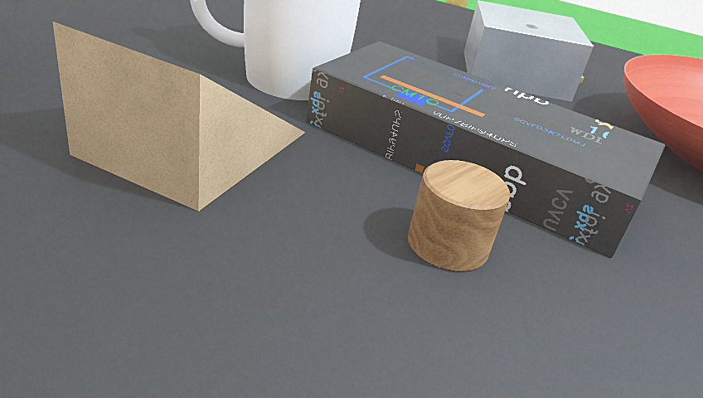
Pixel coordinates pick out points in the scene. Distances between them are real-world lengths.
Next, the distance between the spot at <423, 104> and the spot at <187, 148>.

approx. 13.3 cm

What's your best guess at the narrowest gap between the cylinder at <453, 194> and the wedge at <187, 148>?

approx. 8.9 cm

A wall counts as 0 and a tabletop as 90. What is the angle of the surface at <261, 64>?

approx. 6 degrees

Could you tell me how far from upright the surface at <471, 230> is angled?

approx. 0 degrees

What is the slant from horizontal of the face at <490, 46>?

approx. 90 degrees

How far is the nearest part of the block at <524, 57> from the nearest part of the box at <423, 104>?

approx. 7.9 cm

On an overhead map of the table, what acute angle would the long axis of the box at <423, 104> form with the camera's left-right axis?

approx. 33 degrees

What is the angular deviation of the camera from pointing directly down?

approx. 57 degrees

